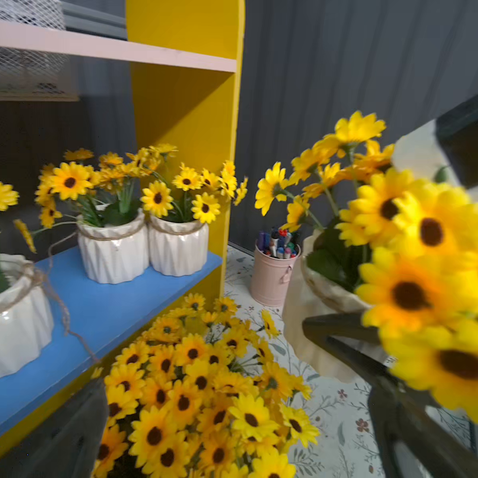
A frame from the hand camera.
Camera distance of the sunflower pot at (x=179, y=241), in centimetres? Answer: about 37.4 centimetres
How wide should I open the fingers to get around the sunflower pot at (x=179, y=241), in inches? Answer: about 3.4 inches
